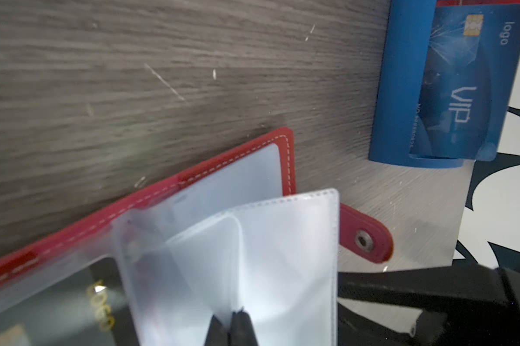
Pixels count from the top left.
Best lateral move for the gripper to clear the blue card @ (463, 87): left.
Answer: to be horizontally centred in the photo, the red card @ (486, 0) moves left.
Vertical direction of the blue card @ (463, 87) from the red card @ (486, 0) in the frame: down
